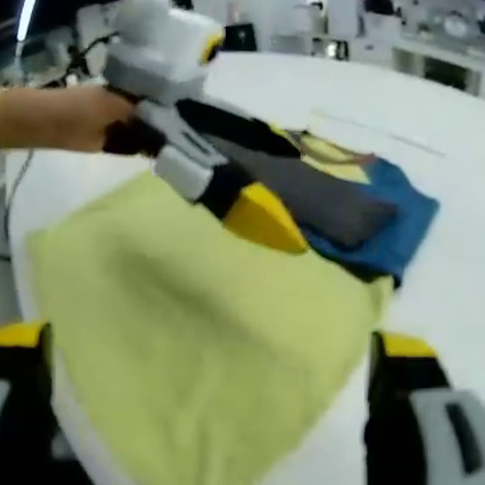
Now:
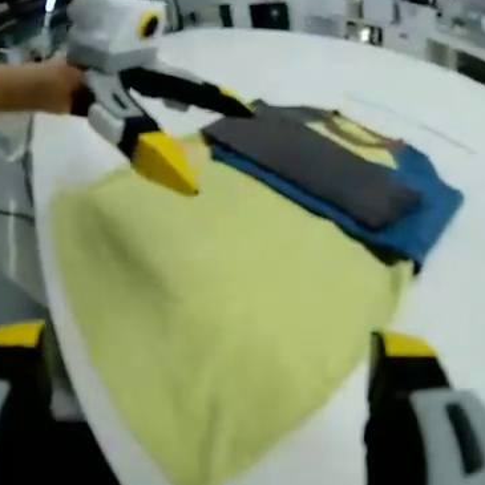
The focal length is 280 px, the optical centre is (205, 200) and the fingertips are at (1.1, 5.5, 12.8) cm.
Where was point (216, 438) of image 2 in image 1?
[210, 457]
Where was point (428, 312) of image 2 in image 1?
[413, 322]
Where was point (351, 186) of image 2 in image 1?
[323, 206]
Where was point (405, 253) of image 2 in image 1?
[384, 269]
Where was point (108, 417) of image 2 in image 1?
[98, 452]
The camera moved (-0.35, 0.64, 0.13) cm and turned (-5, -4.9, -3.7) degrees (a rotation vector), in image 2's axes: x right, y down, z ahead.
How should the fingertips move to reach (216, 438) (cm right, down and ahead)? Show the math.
Same point in image 1: (210, 457)
Lens distortion: too large to triangulate
Depth by eye ≈ 12.6 cm
Right of the camera ≈ 0.7 cm
Down from the camera ≈ 14.6 cm
From the fingertips = (right, down, depth) − fingertips = (0.7, 14.6, 12.6) − (1.1, 5.5, 12.8) = (-0.4, 9.1, -0.2) cm
If I closed now, would that point be between the fingertips? no
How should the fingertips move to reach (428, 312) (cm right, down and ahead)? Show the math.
Same point in image 1: (413, 322)
Lens distortion: too large to triangulate
Depth by eye ≈ 15.4 cm
Right of the camera ≈ 17.5 cm
Down from the camera ≈ 8.8 cm
From the fingertips = (right, down, depth) − fingertips = (17.5, 8.8, 15.4) − (1.1, 5.5, 12.8) = (16.4, 3.3, 2.6) cm
If I closed now, would that point be between the fingertips? no
